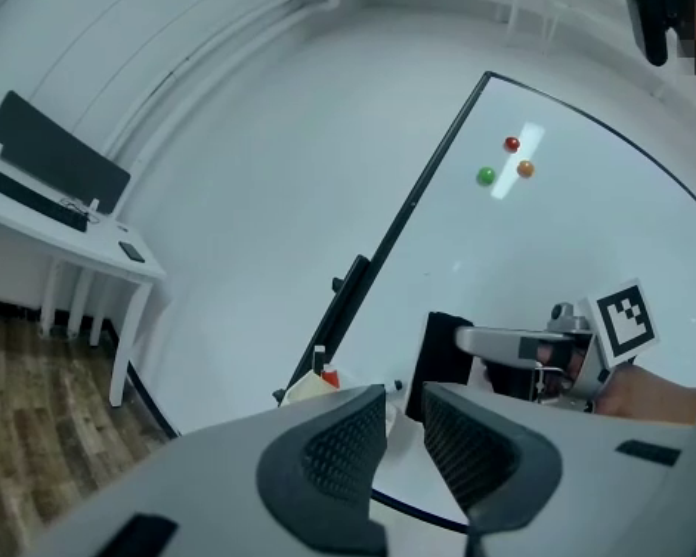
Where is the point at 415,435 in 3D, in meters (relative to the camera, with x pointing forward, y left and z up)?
(0.269, -0.087, -0.225)

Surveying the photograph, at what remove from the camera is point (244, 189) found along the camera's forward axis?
475 mm

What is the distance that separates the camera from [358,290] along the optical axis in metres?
0.339

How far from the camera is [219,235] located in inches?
18.34

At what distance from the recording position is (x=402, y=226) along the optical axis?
34.0cm

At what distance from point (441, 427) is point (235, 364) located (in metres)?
0.396

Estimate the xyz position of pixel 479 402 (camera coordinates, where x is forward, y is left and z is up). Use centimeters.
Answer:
(7.3, -5.1, -5.1)

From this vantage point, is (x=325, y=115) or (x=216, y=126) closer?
(x=325, y=115)

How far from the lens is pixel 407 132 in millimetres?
382

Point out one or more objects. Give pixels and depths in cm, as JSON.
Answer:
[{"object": "box", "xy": [312, 386], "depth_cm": 26.6}]

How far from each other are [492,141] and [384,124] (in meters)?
0.218

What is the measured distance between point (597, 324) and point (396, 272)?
0.841 ft

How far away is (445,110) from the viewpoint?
37.0 cm

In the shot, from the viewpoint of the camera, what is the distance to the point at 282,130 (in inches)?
19.31

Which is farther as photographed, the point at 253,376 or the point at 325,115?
the point at 325,115

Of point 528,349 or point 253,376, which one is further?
point 253,376

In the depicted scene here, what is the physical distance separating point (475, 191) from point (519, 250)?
0.123 m

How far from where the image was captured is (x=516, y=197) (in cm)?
29.0
